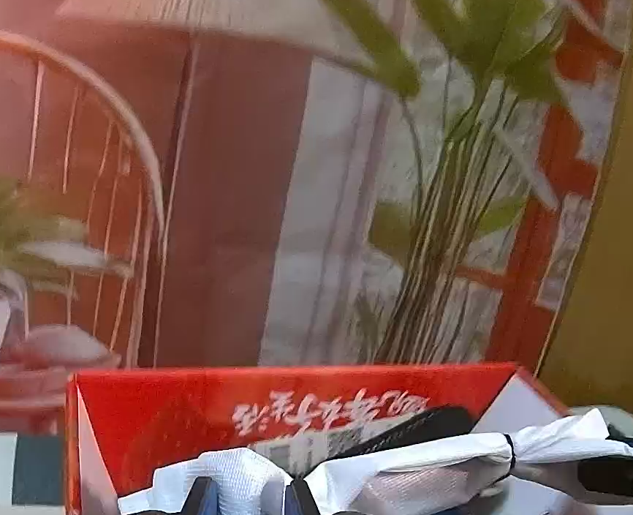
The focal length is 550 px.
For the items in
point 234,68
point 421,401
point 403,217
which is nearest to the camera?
point 421,401

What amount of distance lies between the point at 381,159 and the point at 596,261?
32.0 cm

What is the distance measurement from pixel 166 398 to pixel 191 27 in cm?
30.4

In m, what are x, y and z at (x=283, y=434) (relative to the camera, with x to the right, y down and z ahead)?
(-0.018, 0.101, 0.302)

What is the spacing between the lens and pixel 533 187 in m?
0.57

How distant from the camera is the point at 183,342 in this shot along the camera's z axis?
20.28 inches

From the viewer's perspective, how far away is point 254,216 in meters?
0.49

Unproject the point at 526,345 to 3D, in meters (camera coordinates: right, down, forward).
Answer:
(0.269, 0.102, 0.653)

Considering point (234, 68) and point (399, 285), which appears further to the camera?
point (399, 285)

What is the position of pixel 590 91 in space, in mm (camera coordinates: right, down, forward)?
(313, -200, 548)

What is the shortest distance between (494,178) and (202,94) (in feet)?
1.00

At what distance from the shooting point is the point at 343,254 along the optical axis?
535 millimetres

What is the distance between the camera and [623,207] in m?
0.59

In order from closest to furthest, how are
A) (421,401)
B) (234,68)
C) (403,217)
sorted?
(421,401), (234,68), (403,217)

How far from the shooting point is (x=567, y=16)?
0.51 m

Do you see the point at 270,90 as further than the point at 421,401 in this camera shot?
Yes

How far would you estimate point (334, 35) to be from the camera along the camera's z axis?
45.5 cm

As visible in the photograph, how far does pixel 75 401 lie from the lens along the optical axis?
0.23 metres

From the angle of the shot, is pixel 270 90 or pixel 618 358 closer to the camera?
pixel 270 90

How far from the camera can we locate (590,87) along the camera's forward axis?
0.55m

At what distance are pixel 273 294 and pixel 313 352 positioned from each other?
0.273ft

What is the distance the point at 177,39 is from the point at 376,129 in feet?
0.64

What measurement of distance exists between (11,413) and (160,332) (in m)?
0.18
